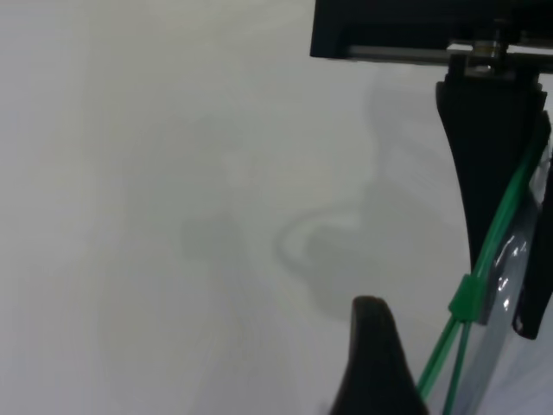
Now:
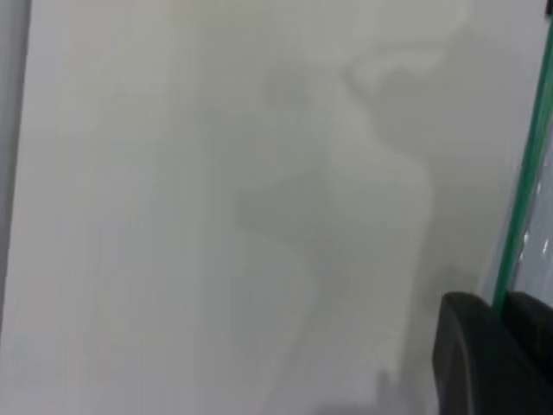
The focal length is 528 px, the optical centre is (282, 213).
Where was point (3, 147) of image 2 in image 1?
out of view
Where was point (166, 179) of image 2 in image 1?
[52, 307]
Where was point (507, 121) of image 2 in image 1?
[371, 227]
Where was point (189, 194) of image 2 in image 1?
[77, 322]
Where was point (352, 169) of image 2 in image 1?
[237, 281]
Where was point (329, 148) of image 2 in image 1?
[215, 262]
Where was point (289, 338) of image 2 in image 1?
out of view
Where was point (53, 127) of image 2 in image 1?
out of view
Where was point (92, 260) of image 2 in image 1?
out of view
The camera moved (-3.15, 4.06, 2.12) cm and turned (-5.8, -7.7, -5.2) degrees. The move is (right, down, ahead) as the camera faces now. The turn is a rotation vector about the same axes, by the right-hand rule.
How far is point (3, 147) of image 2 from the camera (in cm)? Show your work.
In image 1: out of view, so can't triangulate
Estimated depth ≈ 42.7 cm
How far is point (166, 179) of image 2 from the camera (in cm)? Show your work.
In image 1: (52, 307)
Lens distortion: small
Corrected for the turn = (52, 307) rotated by (5.8, 7.7, 5.2) degrees = (129, 233)
Parallax in y = 233 - 179 = 54 px
Pixels from centre = 233 - 213 = 20 px
Depth = (focal length · move down - pixels from centre · move ahead) / parallax = (528 · 4.06 - 20 · 2.12) / 54 = (2143.68 - 42.4) / 54 = 2101.28 / 54 = 38.9 cm
